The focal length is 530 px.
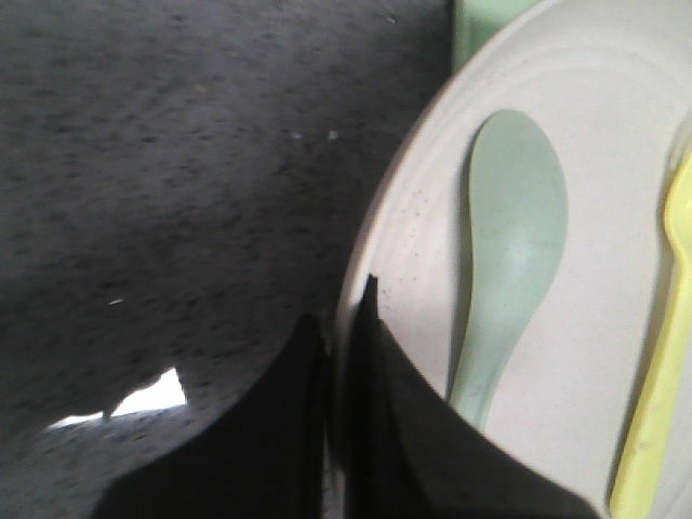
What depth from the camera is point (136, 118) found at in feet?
0.584

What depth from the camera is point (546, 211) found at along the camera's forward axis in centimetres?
17.0

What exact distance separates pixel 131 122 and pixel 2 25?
44 mm

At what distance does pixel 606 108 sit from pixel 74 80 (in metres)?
0.172

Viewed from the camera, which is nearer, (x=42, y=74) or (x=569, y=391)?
(x=42, y=74)

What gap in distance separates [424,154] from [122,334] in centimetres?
11.1

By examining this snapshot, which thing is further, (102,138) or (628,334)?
(628,334)

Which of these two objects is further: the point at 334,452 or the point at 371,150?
the point at 371,150

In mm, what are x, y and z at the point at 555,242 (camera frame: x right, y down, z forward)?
(68, 2, 173)

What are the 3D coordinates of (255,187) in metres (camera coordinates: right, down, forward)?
(-0.034, -0.018, 0.197)

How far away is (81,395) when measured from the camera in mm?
165

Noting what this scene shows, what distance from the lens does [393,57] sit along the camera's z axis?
0.756ft

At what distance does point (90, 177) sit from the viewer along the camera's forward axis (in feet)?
0.559

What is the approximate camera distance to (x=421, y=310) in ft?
0.503

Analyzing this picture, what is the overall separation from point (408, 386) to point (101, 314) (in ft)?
0.388

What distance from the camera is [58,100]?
16.7 centimetres

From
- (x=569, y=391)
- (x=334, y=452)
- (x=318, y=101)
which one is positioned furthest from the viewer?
(x=318, y=101)

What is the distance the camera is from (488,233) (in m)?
0.162

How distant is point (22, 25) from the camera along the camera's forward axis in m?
0.163

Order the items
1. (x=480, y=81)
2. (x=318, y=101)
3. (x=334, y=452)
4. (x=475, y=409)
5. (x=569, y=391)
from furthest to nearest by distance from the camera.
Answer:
1. (x=318, y=101)
2. (x=569, y=391)
3. (x=475, y=409)
4. (x=480, y=81)
5. (x=334, y=452)

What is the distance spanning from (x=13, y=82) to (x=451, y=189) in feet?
0.443

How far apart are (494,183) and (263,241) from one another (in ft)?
0.281

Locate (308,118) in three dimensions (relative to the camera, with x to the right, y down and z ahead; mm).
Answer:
(-15, -46, 209)
